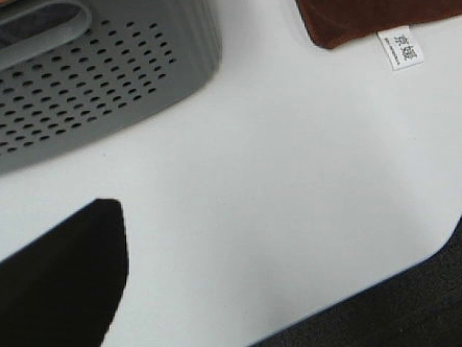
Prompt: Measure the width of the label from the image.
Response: about 2.5 cm

